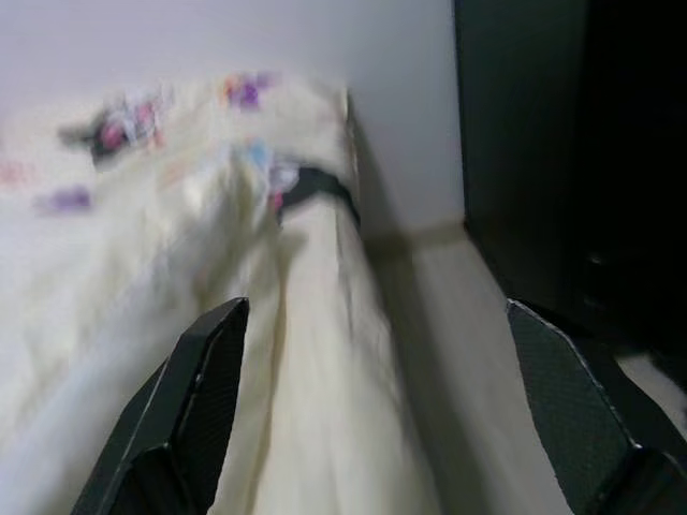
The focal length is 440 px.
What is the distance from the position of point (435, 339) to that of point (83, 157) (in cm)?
71.7

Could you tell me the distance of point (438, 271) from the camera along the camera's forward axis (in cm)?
100.6

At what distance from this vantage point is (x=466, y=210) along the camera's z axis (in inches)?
42.13

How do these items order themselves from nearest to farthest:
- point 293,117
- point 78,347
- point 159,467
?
1. point 159,467
2. point 78,347
3. point 293,117

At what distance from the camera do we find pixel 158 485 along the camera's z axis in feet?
0.218

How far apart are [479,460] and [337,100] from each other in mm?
693

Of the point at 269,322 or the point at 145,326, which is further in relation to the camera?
the point at 269,322

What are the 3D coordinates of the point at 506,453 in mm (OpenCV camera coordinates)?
(273, 334, 724)

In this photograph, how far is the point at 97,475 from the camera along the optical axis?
6.3 cm

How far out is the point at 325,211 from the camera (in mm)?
417

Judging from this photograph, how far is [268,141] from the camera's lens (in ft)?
2.086

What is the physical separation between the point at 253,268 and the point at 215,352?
0.218m

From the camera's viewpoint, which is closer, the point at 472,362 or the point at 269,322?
the point at 269,322

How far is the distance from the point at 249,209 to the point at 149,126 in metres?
0.570

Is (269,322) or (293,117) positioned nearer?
(269,322)

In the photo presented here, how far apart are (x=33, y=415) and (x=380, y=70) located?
861 mm

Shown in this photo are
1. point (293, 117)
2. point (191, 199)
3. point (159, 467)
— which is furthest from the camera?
point (293, 117)

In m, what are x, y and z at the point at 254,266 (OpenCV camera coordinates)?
(-0.060, 0.009, 0.302)

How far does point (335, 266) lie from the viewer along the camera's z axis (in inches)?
12.92

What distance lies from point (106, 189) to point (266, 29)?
449 mm

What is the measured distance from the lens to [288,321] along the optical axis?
28.8 centimetres

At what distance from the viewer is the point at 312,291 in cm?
30.6

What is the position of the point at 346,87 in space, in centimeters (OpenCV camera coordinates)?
(0.8, -34.2, 89.6)
